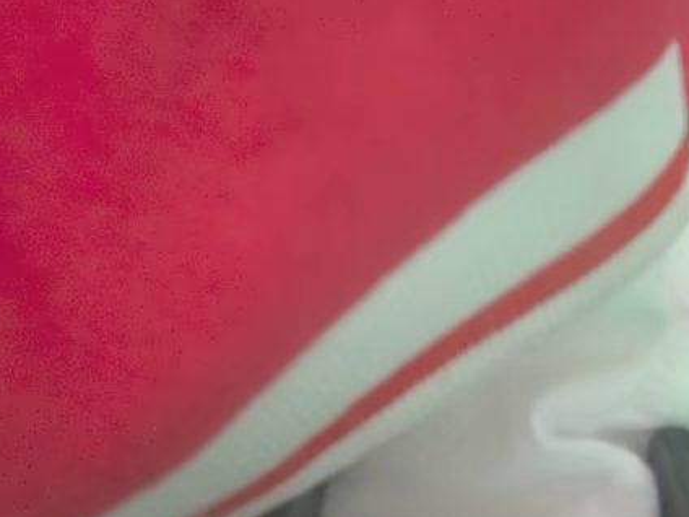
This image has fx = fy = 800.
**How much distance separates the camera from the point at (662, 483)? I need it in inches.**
Approximately 3.4 inches.

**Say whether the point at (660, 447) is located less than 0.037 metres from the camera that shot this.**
No.

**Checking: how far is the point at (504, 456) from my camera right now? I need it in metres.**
Approximately 0.087 metres.

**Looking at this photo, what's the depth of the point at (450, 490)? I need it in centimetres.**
Approximately 8.8 centimetres.

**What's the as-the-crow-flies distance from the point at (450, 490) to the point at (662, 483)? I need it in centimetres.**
Approximately 2.4 centimetres.

